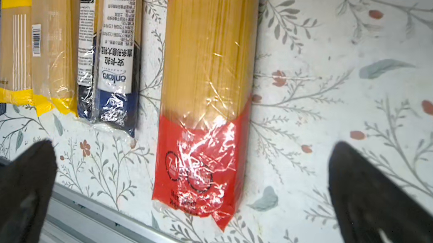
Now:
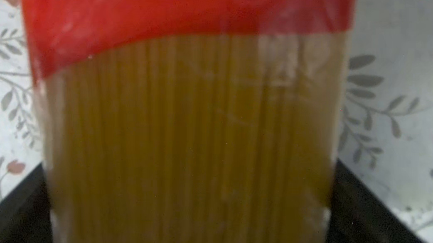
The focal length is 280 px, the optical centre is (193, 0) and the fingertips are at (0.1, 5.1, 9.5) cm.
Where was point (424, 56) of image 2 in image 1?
[316, 0]
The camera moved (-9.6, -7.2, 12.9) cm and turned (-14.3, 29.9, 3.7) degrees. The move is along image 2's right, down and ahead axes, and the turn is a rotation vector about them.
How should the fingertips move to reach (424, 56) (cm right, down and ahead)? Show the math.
Match in image 1: (316, 0)
Lens distortion: small
Corrected for the turn = (316, 0) rotated by (14.3, -29.9, -3.7) degrees = (161, -73)
Parallax in x = 161 - 424 = -263 px
Pixels from centre = 161 - 193 = -32 px
Depth = (focal length * move right - pixels from centre * move ahead) / parallax = (280 * (-9.6) - (-32) * 12.9) / (-263) = (-2688 - (-412.8)) / (-263) = -2275.2 / (-263) = 8.7 cm
Right of the camera = (x - centre x) * depth / focal length = (424 - 193) * 8.7 / 280 = 7.2 cm
Down from the camera = (y - centre y) * depth / focal length = (56 - 0) * 8.7 / 280 = 1.7 cm
From the fingertips = (right, down, depth) - fingertips = (7.2, 1.7, 8.7) - (0.1, 5.1, 9.5) = (7.1, -3.4, -0.8) cm
Would the fingertips close on that exact spot? no
